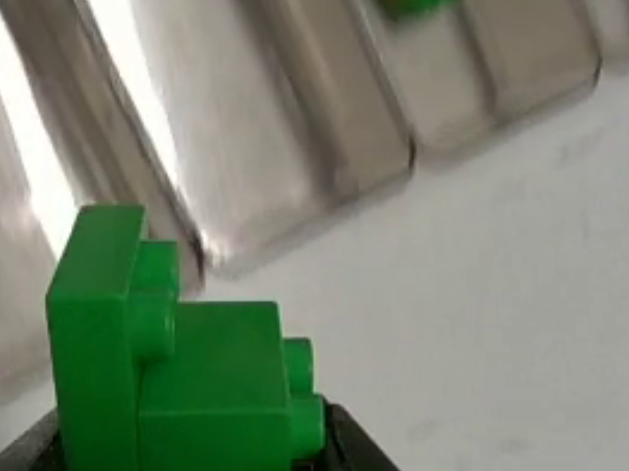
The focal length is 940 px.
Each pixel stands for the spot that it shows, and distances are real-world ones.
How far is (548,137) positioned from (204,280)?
0.520ft

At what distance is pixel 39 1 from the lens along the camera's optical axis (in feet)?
1.06

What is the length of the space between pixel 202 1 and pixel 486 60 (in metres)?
0.12

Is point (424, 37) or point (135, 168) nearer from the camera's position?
point (135, 168)

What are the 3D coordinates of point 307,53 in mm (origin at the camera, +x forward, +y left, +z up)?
(358, 3, 67)

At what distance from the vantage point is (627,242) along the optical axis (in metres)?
0.41

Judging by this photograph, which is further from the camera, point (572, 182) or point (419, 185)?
point (572, 182)

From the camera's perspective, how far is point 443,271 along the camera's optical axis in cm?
38.1

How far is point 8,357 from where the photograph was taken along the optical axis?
315 mm

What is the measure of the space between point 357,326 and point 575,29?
0.433 feet

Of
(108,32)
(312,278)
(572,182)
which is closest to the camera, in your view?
(108,32)

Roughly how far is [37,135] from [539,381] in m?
0.23

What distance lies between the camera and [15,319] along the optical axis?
31.7 cm

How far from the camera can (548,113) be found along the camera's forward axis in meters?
0.40

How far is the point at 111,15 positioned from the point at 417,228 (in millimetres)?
141

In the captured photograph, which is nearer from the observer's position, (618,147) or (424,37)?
(424,37)

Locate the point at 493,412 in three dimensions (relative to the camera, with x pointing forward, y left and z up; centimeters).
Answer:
(39.0, -7.4, -7.4)

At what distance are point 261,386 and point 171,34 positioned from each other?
0.24 meters

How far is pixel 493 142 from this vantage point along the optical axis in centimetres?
38.6

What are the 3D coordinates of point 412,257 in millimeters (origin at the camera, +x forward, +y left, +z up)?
(376, -38, -9)

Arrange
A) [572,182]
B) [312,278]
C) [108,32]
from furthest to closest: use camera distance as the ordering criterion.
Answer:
[572,182] → [312,278] → [108,32]

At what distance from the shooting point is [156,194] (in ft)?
1.10

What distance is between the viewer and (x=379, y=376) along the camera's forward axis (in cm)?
37.0
